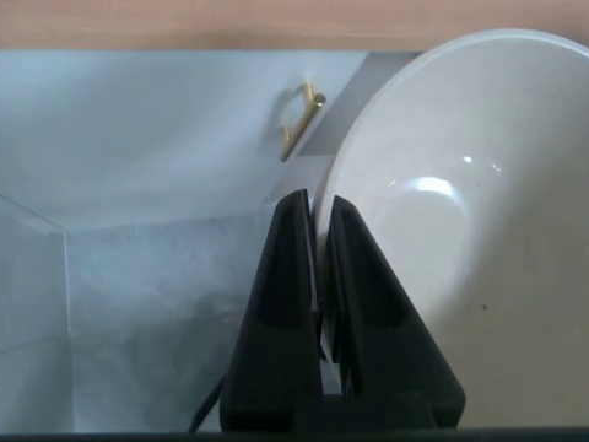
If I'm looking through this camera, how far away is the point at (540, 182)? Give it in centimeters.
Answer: 17 cm
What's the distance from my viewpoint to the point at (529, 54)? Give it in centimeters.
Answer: 14 cm
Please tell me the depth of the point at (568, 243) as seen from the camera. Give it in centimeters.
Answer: 17 cm
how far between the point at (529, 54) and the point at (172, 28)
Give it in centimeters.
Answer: 16 cm
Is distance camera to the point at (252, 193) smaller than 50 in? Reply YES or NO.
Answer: YES
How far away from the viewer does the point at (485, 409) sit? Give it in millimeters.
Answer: 157 mm
